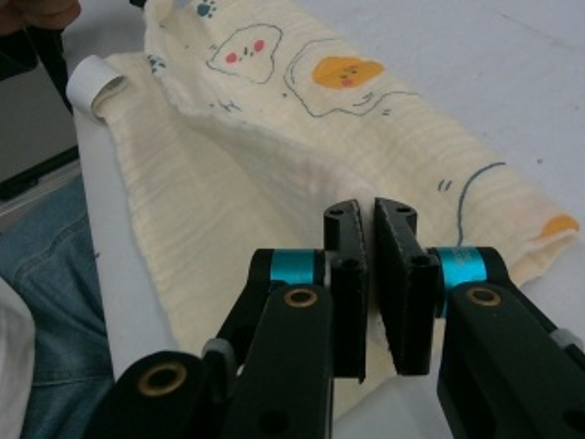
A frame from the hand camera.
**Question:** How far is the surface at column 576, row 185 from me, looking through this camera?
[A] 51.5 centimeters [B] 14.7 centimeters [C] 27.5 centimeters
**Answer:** B

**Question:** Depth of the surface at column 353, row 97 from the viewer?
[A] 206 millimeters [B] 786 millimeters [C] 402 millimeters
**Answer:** A

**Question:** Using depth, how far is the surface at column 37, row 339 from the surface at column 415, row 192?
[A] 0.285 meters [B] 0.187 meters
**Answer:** A

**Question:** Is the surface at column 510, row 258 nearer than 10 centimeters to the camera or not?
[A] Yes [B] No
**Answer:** B

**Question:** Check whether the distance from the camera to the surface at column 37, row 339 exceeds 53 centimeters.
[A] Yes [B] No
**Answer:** B

